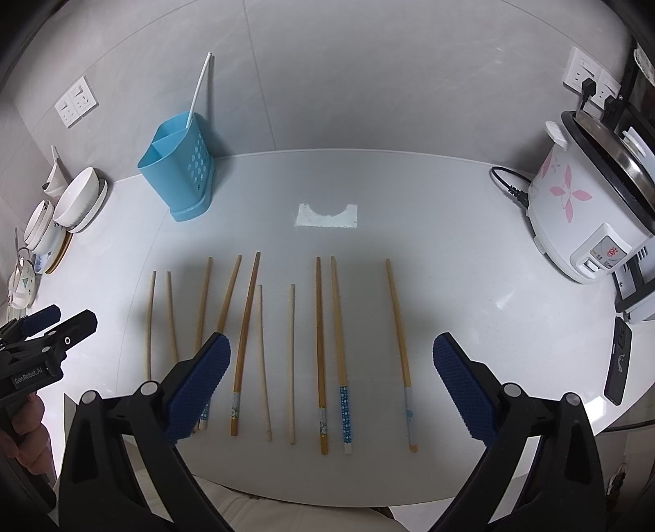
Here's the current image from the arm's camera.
In this picture, how far from the camera is the surface at 401,270? Measure in millimetres. 307 mm
In this picture, how far from the camera is the surface at 116,339? Measure in millimetres. 277 mm
In this picture, how far from the camera is the surface at 336,128? Measure in millimetres. 373 mm
